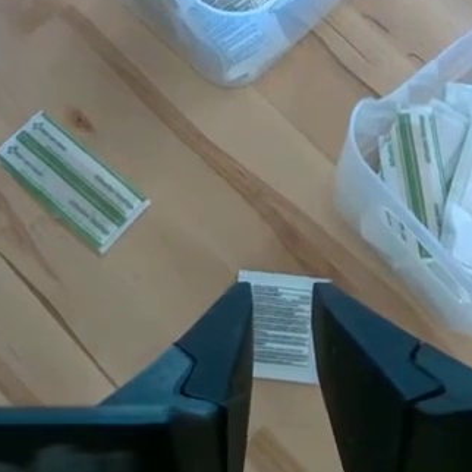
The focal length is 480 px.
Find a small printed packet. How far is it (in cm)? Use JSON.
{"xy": [282, 326], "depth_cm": 25.9}
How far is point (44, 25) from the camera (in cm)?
29.7
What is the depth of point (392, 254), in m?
0.248
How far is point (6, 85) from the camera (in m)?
0.286
